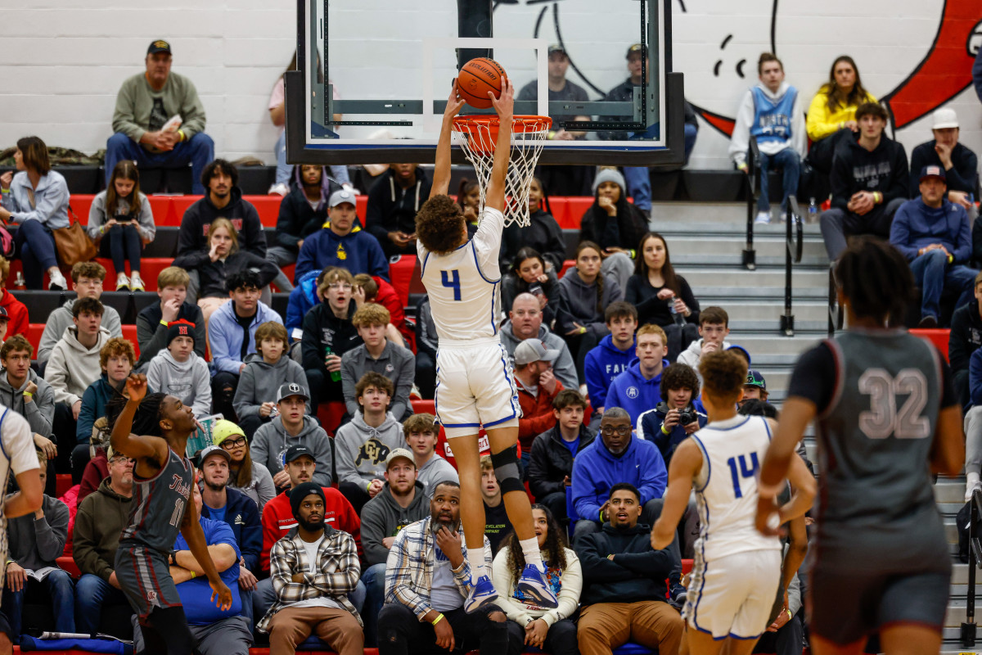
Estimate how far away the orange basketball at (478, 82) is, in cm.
1340.6
